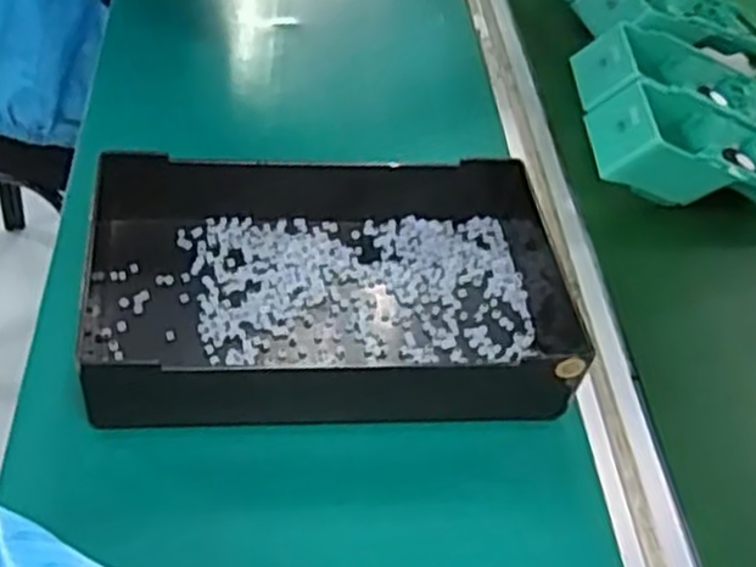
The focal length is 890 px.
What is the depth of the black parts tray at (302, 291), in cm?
50.5
